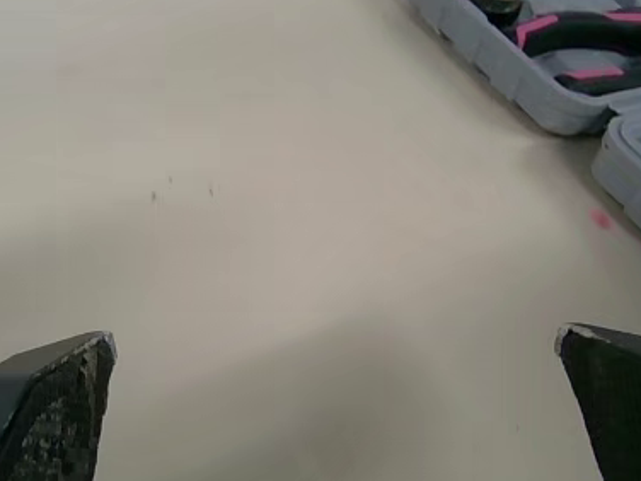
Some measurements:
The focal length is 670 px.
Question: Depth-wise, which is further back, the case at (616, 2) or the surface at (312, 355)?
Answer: the case at (616, 2)

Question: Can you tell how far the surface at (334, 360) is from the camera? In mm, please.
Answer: 158 millimetres

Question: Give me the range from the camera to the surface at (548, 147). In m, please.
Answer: 0.246 metres

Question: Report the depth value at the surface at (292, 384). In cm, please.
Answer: 15.2 centimetres

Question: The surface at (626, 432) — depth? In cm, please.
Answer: 8.6 centimetres

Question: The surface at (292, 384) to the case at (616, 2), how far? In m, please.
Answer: 0.272 metres

